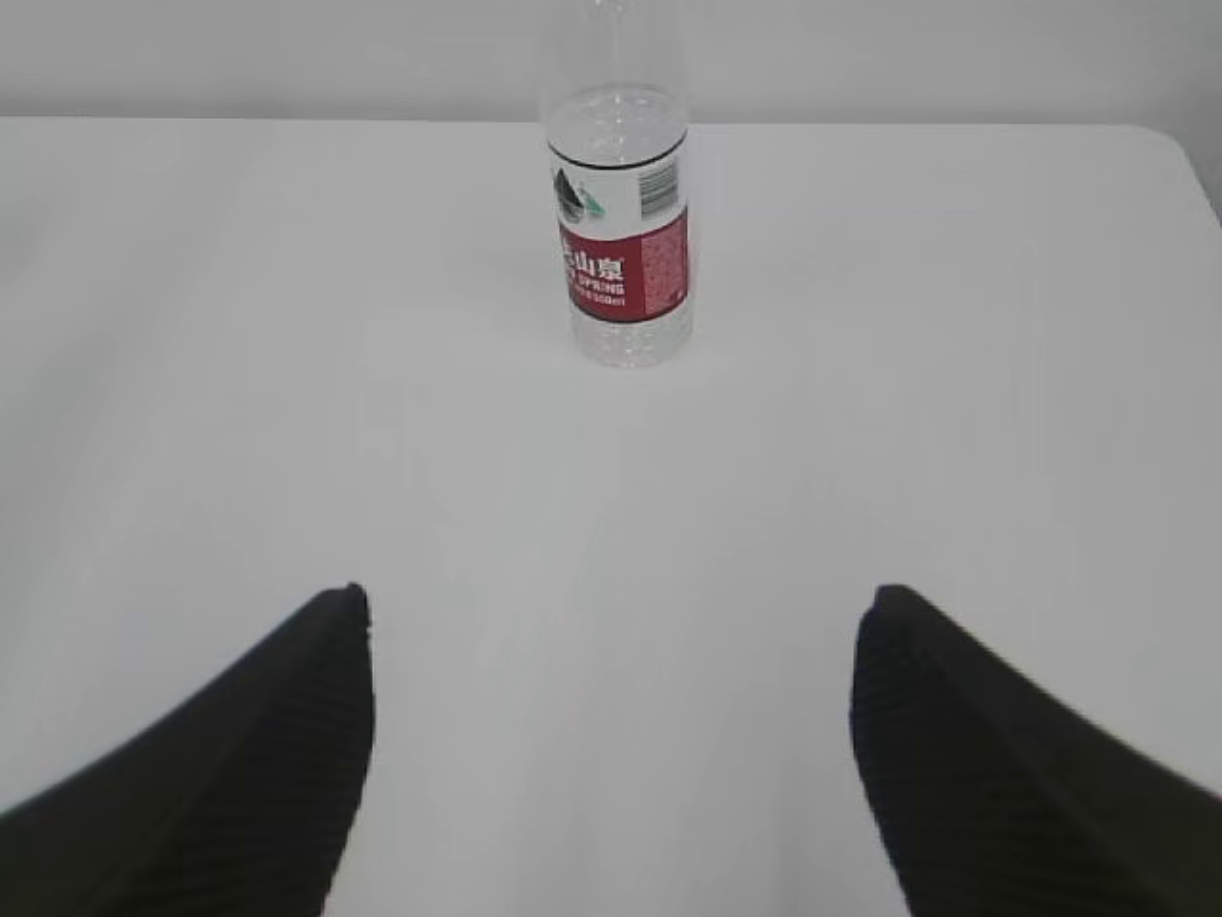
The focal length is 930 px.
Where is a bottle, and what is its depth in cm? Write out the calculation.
Location: (613, 100)
Edges: (552, 184), (686, 180)
Size in the image = sqrt((686 - 552)**2 + (184 - 180)**2) = 134 px
True size ~ 5.8 cm
Distance from the camera = focal length * true size / size in the image = 930 * 5.8 / 134 = 40.3 cm
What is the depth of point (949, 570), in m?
0.39
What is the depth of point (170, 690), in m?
0.38
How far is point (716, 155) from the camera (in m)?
0.61
